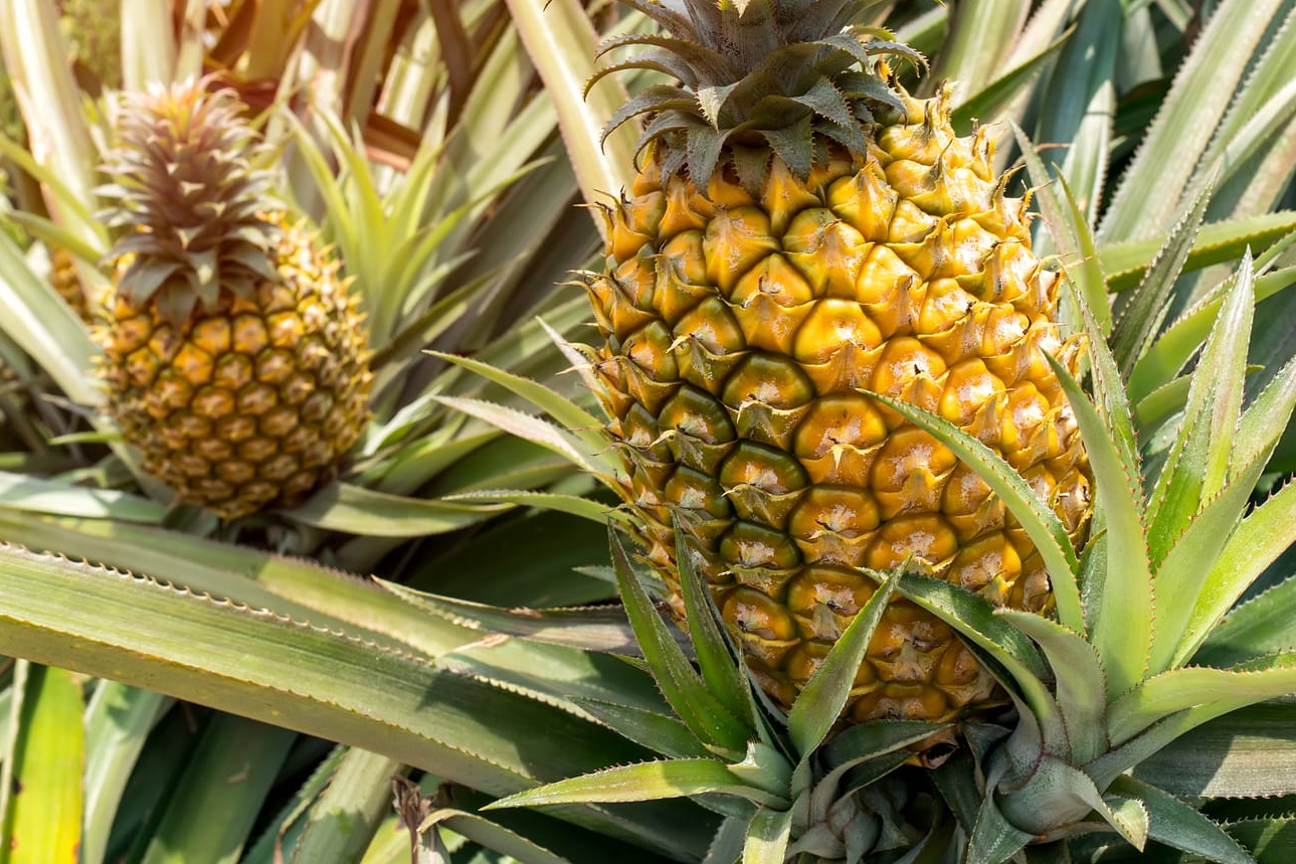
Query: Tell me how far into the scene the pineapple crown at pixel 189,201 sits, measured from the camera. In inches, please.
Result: 24 inches.
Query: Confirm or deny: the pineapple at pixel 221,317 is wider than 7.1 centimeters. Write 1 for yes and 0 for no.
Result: 1
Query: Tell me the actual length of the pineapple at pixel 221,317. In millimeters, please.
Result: 215 millimeters.
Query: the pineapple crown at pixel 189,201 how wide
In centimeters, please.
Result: 8 centimeters.
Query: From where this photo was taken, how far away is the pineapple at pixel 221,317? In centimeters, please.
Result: 61 centimeters.
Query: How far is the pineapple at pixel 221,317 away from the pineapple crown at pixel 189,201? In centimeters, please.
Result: 6 centimeters.
